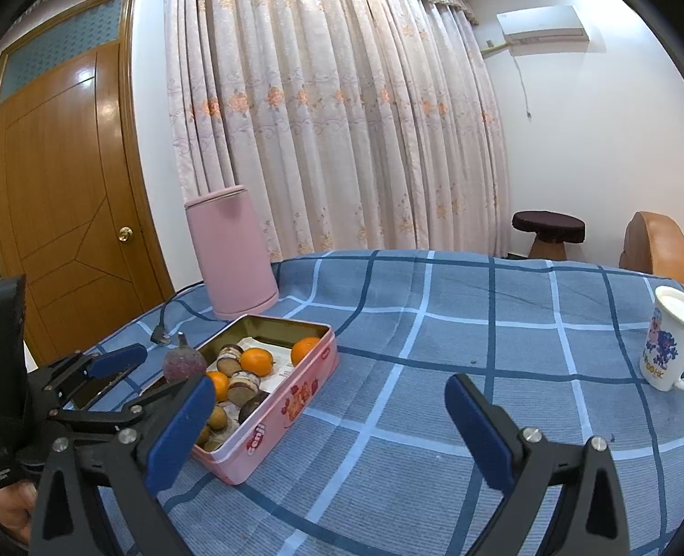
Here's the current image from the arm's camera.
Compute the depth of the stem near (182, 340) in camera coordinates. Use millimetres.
256 mm, roughly.

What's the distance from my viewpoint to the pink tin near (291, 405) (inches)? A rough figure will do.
The camera is 9 in from the pink tin near (291, 405).

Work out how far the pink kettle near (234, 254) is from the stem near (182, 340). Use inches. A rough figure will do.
approx 9 in

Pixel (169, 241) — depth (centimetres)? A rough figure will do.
It's roughly 100 cm from the lens.

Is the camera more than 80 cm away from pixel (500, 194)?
Yes

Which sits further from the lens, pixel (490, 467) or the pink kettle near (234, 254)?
The pink kettle near (234, 254), by depth.

